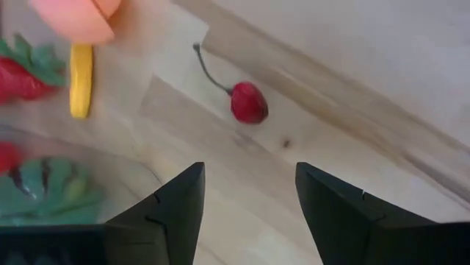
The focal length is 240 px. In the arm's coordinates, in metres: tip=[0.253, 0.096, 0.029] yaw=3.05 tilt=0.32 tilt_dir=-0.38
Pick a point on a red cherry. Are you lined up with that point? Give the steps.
Red cherry: pixel (248, 102)
Spot straight below the gripper: (271, 146)
Error right in the picture ≈ -0.011 m
Error up in the picture ≈ 0.028 m
Picture right, in the arm's axes = (cos(yaw), sin(yaw)) = (cos(3.05), sin(3.05)) = (-0.996, 0.091)
Picture up, in the arm's axes = (-sin(yaw), cos(yaw)) = (-0.091, -0.996)
Move = error right * picture right + error up * picture up = -0.011 * (-0.996, 0.091) + 0.028 * (-0.091, -0.996) = (0.008, -0.029) m
New position = tip + move = (0.253, 0.096) + (0.008, -0.029) = (0.261, 0.067) m
Distance to move = sqrt(0.008^2 + (-0.029)^2) = 0.030 m
Lined up (within 0.02 m)? 0.030 >= 0.02, so no
